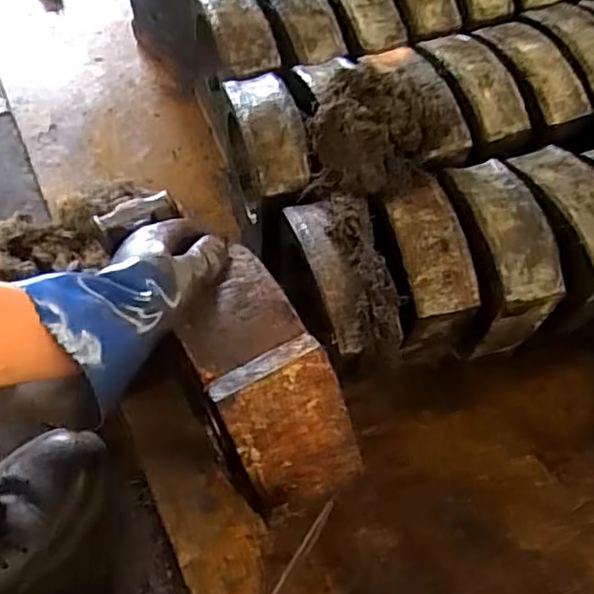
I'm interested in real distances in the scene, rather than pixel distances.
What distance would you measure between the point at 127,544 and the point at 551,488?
419 millimetres

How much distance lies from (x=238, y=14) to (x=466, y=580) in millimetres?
611

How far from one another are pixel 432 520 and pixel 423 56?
1.553 feet

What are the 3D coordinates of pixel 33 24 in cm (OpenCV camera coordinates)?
(-37.5, -38.7, 89.6)

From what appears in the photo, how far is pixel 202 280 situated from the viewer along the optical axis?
0.48 meters

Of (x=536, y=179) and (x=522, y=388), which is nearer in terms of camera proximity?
(x=536, y=179)

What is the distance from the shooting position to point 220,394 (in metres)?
0.44

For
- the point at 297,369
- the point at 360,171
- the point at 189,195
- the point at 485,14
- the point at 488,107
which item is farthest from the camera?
the point at 189,195

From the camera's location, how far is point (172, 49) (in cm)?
84.3

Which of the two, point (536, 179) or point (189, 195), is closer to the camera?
point (536, 179)

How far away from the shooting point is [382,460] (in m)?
0.65

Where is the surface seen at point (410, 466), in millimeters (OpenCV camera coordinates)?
(116, 172, 646)

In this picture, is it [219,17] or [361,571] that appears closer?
[361,571]

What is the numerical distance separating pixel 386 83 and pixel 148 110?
39.4cm

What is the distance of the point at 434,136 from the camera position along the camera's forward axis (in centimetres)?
59.3

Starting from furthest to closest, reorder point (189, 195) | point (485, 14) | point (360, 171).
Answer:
point (189, 195), point (485, 14), point (360, 171)

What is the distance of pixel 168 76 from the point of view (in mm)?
850

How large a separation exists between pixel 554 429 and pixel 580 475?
50 mm

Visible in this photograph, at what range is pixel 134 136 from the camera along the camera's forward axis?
2.697 ft

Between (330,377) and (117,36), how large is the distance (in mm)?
660

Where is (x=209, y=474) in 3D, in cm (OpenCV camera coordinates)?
(-8.7, 17.7, 63.0)

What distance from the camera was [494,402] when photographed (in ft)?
2.21

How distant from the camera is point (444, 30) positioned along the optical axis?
0.69 meters
